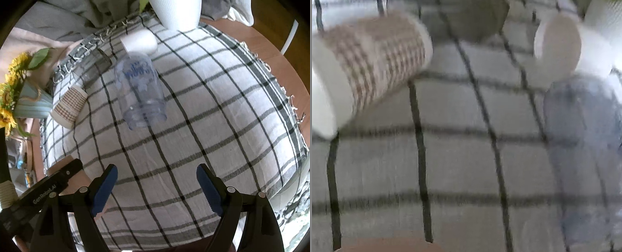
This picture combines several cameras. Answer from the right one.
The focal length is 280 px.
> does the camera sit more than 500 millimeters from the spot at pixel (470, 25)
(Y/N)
N.
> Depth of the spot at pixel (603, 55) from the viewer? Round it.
About 26 centimeters.
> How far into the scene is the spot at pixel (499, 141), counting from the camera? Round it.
About 23 centimeters.
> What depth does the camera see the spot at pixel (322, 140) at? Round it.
About 18 centimeters.
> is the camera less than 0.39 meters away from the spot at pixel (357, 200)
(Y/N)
Y.
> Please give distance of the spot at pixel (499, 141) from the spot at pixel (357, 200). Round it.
About 12 centimeters.
